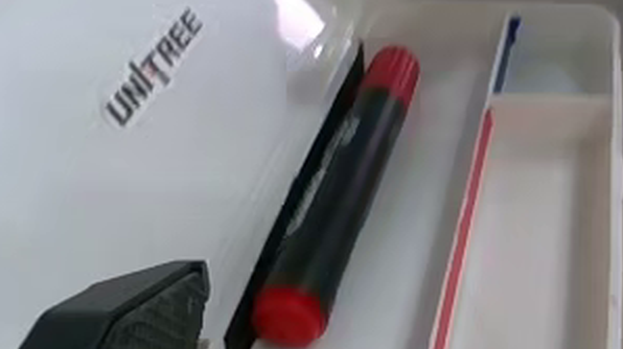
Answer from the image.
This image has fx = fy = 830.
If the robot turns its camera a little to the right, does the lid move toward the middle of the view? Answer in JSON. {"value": "no"}
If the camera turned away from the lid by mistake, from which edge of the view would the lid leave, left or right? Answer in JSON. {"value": "left"}
